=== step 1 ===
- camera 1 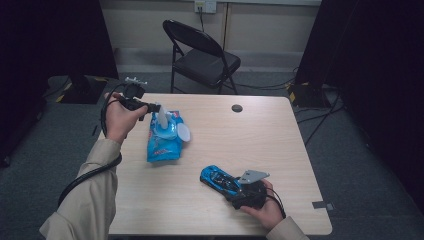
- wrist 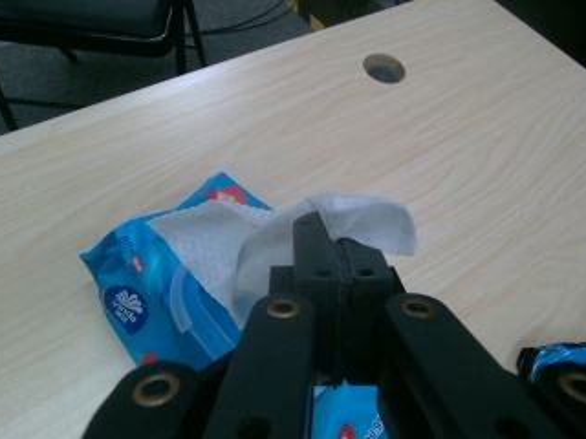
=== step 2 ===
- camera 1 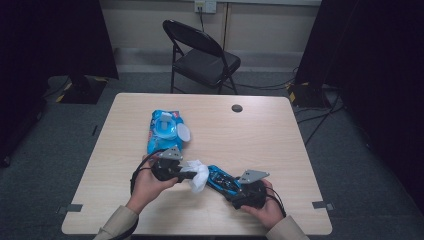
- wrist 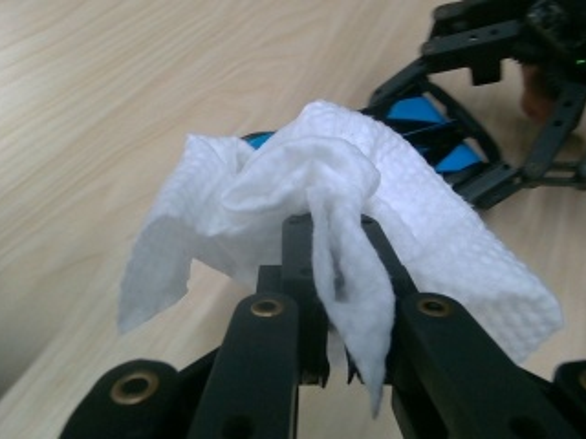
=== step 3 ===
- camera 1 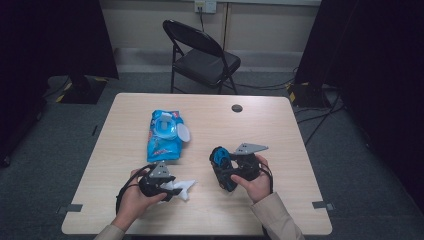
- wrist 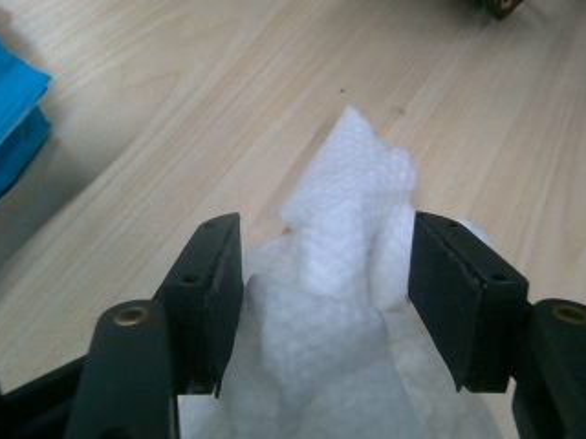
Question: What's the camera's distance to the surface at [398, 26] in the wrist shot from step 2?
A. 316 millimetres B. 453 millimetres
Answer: A

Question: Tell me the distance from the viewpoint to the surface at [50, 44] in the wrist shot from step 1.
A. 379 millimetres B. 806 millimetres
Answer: B

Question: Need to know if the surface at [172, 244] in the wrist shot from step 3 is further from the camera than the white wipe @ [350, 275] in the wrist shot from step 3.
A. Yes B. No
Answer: A

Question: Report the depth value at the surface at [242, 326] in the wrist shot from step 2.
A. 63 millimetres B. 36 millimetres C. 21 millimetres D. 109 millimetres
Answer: A

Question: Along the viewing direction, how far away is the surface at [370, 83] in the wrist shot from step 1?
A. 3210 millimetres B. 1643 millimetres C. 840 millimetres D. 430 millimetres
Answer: D

